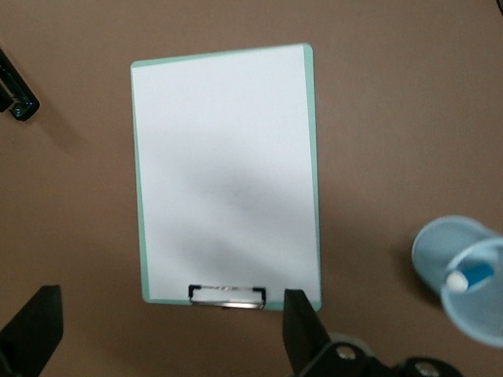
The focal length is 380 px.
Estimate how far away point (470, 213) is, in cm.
39.6
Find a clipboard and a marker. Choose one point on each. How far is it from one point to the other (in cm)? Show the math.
Clipboard: pixel (225, 119), depth ≈ 45.4 cm
Marker: pixel (462, 280), depth ≈ 30.0 cm
Offset across the image ≈ 23.2 cm
Depth offset = 45.4 - 30.0 = 15.4 cm
Distance = sqrt(offset across the image^2 + depth offset^2) = sqrt(23.2^2 + 15.4^2) = 27.8 cm
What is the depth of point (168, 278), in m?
0.480
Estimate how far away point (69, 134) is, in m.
0.507
